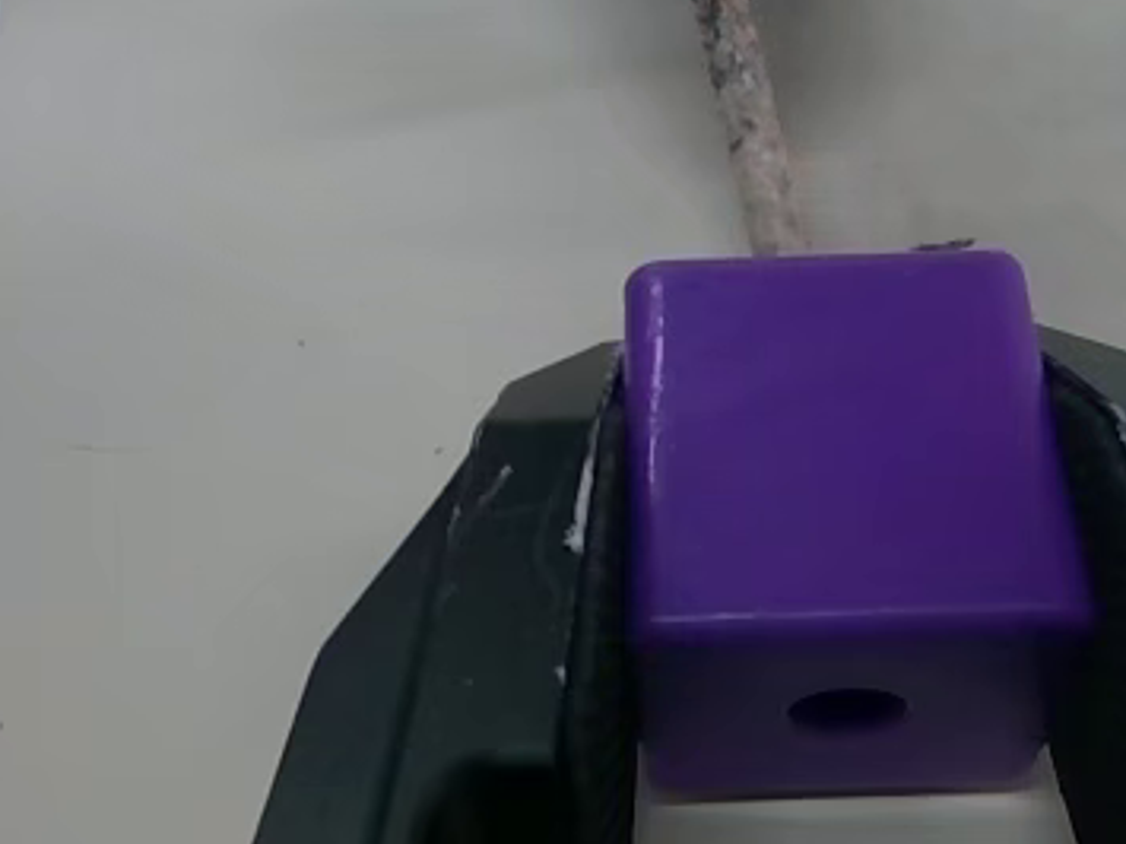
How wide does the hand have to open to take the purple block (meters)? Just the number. 0.027
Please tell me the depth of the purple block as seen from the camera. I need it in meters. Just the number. 0.077
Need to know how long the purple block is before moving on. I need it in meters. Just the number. 0.038
